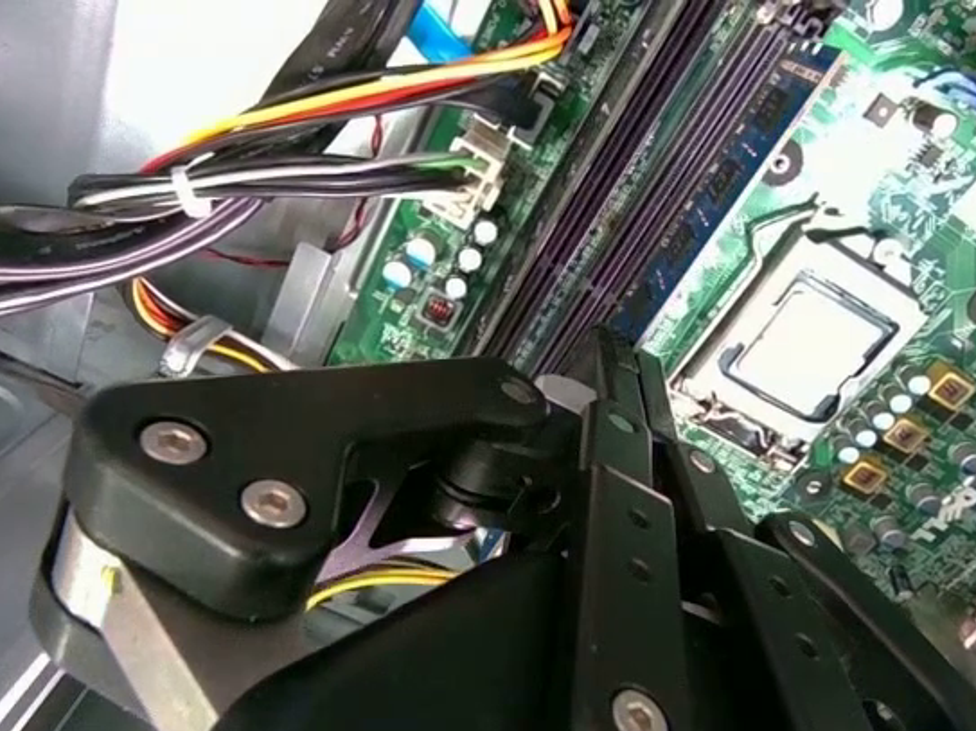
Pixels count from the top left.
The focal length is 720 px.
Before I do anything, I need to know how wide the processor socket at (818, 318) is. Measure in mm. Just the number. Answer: 58
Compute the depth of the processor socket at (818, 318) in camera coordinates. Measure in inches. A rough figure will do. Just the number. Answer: 8
